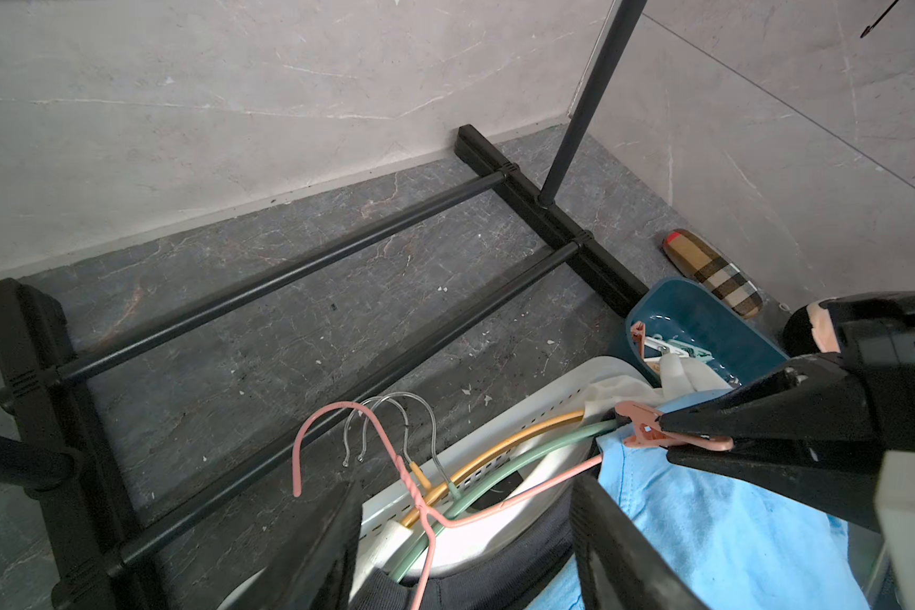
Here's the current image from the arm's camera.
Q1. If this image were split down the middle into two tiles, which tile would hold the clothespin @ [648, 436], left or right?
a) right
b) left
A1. a)

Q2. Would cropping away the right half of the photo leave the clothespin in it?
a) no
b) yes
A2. a)

